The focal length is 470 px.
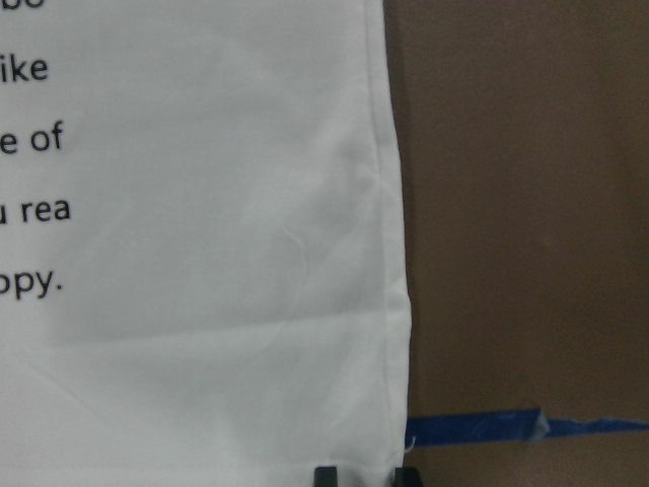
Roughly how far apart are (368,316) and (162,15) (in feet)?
0.378

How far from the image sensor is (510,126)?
14.8cm

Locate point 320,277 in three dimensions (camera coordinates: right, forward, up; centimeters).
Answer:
(-0.2, 15.1, -1.1)

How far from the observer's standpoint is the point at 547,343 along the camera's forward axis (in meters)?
0.153

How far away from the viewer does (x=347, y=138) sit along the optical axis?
0.148 meters

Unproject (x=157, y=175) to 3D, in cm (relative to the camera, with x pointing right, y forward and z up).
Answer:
(-5.4, 15.1, 2.2)

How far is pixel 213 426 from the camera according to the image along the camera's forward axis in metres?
0.155

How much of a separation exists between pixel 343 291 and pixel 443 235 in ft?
0.122

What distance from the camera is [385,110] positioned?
0.147m

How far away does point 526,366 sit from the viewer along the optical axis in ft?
0.504

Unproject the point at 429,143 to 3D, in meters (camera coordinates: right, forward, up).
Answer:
(0.033, 0.149, 0.031)

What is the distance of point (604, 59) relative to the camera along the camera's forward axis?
0.146 metres

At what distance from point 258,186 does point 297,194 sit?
0.042 feet

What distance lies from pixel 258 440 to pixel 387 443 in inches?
1.68

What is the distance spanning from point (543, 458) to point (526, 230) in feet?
0.249

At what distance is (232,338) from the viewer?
15.3 cm

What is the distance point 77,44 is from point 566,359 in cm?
18.7

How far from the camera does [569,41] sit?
14.6 centimetres
